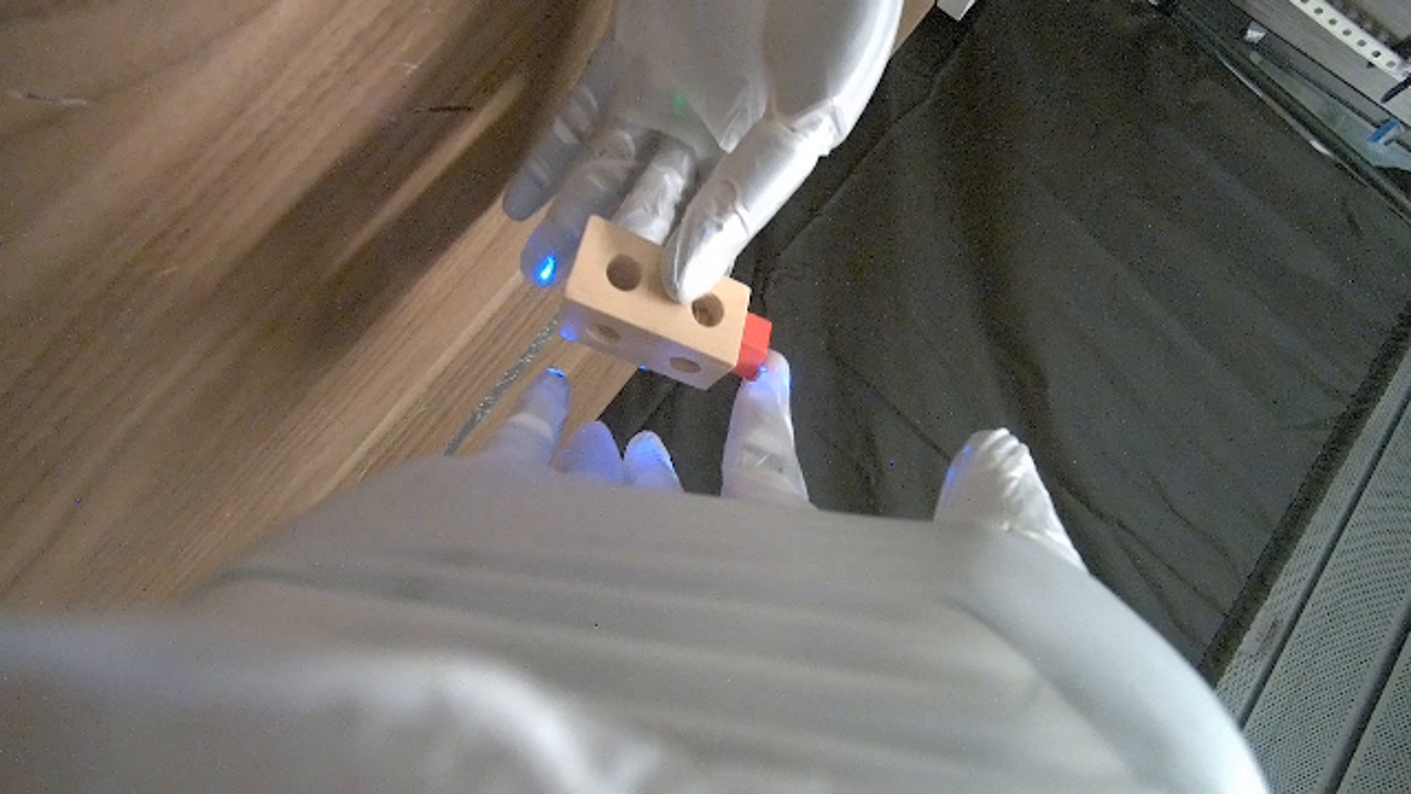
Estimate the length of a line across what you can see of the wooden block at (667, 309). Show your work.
Actual size ≈ 6.1 cm
Opposite edges: (571, 273), (742, 338)
Size in pixels = √((742 − 571)² + (338 − 273)²) = 183 px
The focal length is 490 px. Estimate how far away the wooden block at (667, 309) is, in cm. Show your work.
Distance from the camera = focal length × actual size ÷ size in pixels = 490 × 6.1 ÷ 183 = 16.3 cm
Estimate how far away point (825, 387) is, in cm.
68.6
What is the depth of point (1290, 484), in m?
0.69
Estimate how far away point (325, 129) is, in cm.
17.6
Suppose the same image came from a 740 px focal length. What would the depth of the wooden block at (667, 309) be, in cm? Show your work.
Distance from the camera = focal length × actual size ÷ size in pixels = 740 × 6.1 ÷ 183 = 24.7 cm
